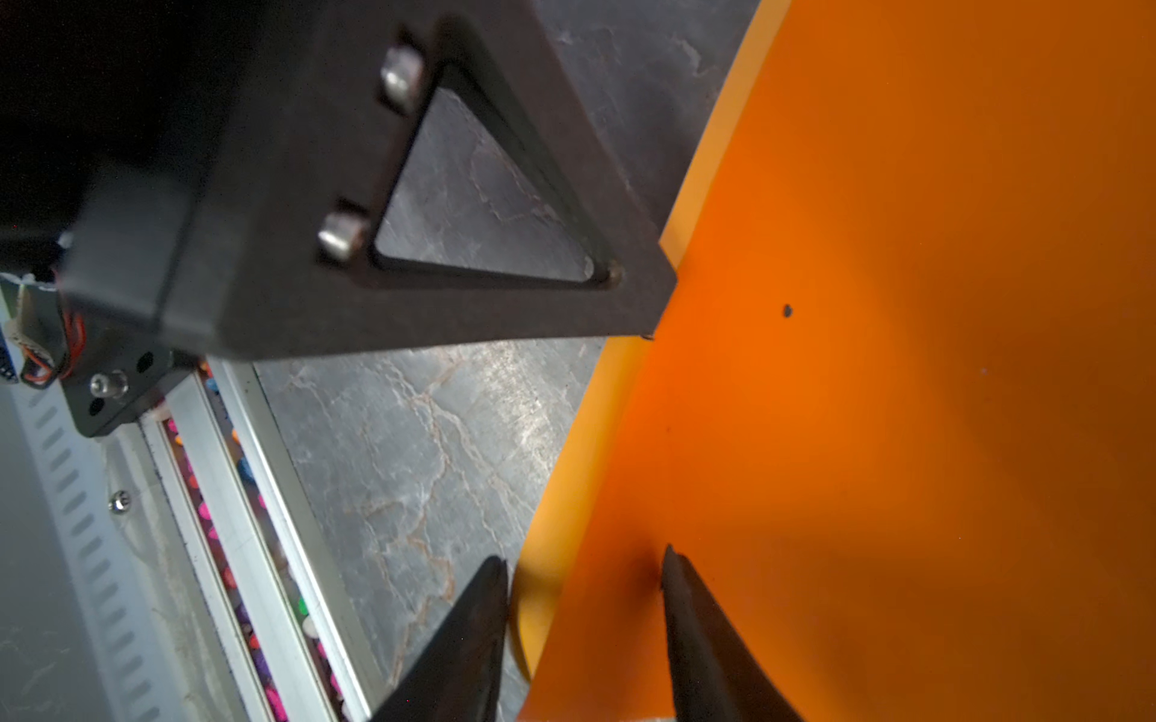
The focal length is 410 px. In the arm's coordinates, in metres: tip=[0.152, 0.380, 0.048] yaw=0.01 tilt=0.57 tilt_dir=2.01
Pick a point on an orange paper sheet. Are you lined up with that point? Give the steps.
Orange paper sheet: at (888, 457)
Where the gripper would land: (578, 580)
Error right in the image ~ 0.076 m
Error up in the image ~ 0.024 m
Image right, in the arm's axes = (cos(yaw), sin(yaw)) = (cos(0.01), sin(0.01)) = (1.000, 0.010)
Image up, in the arm's axes = (-sin(yaw), cos(yaw)) = (-0.010, 1.000)
Move = error right * image right + error up * image up = 0.076 * (1.000, 0.010) + 0.024 * (-0.010, 1.000) = (0.076, 0.025) m
Goal = tip + move = (0.152, 0.380) + (0.076, 0.025) = (0.228, 0.405) m
Length of the move = sqrt(0.076**2 + 0.025**2) = 0.080 m
Lined up (within 0.02 m)? 0.080 >= 0.02, so no
